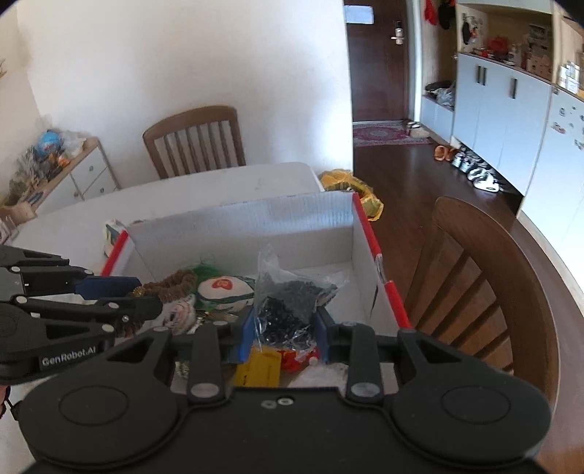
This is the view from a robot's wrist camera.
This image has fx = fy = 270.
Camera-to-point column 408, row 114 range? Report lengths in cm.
255.7 cm

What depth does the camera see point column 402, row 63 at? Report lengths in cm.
219.5 cm

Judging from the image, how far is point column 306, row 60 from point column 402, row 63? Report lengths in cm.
202.2 cm

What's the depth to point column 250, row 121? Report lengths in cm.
116.1 cm

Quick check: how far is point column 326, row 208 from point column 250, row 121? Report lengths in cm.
105.0 cm

